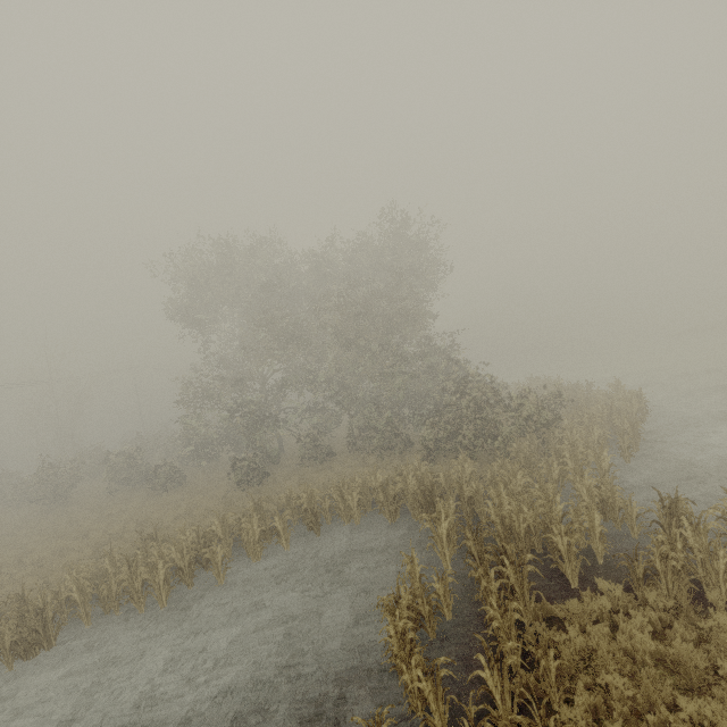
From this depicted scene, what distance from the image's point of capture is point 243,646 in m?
9.63

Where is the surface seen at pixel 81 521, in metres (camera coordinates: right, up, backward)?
(-17.76, -9.97, -22.88)

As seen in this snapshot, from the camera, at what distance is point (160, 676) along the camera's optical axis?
30.3 feet

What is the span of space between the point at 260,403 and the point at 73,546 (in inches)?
464

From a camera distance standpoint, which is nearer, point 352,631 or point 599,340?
point 352,631

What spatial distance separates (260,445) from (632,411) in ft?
69.0

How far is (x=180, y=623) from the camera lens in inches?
440

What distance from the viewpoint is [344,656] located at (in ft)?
28.3

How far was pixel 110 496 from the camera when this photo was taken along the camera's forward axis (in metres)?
27.3

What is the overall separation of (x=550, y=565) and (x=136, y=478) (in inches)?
1118

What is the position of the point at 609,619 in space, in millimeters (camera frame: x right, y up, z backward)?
(5336, -5558, -7887)

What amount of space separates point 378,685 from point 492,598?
9.91ft

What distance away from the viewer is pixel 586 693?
6.13 meters

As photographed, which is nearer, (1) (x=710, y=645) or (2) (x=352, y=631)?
(1) (x=710, y=645)

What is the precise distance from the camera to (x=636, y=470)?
1480 centimetres

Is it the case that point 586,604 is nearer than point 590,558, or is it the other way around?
point 586,604

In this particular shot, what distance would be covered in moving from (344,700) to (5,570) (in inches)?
751

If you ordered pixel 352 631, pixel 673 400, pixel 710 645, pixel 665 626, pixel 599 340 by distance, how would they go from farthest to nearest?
pixel 599 340, pixel 673 400, pixel 352 631, pixel 665 626, pixel 710 645

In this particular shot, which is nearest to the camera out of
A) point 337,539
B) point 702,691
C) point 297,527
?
point 702,691

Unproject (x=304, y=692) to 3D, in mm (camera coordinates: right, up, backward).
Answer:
(-1269, -7135, -7887)

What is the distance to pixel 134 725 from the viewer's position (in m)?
8.00

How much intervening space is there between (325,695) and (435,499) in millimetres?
6629
